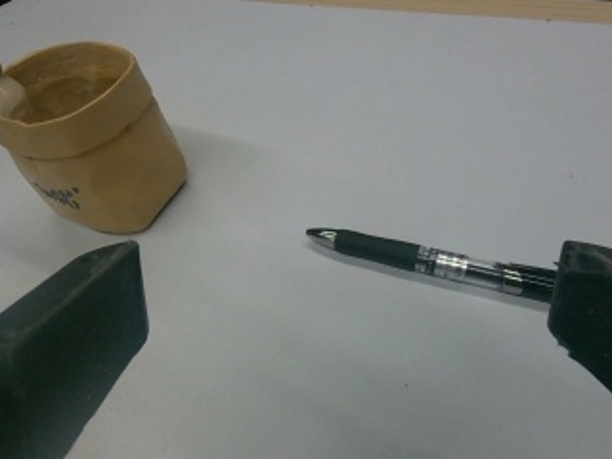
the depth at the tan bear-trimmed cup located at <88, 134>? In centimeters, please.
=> 17.9
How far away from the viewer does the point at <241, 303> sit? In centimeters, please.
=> 19.0
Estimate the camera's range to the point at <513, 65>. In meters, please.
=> 0.278
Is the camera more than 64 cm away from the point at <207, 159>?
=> no
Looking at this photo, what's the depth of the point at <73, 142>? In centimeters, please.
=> 17.8
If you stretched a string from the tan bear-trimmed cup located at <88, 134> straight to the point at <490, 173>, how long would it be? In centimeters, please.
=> 19.6
